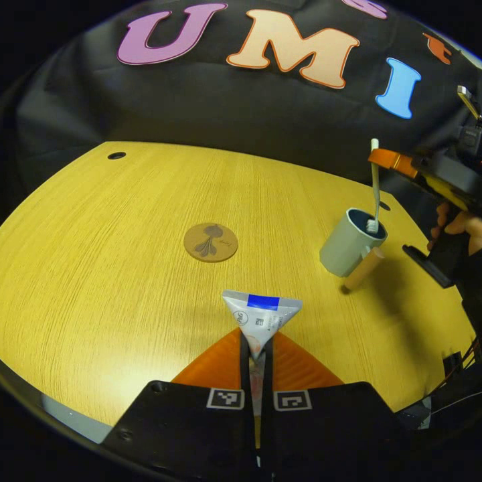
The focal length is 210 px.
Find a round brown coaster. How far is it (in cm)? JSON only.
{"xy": [210, 242], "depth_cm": 30.2}
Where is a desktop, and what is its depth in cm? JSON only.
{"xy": [99, 268], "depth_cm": 22.4}
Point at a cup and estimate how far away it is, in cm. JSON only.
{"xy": [351, 242], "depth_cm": 27.4}
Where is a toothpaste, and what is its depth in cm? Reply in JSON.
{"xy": [260, 316], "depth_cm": 12.8}
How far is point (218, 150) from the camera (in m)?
0.57
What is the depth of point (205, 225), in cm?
32.4
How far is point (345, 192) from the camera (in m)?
0.57
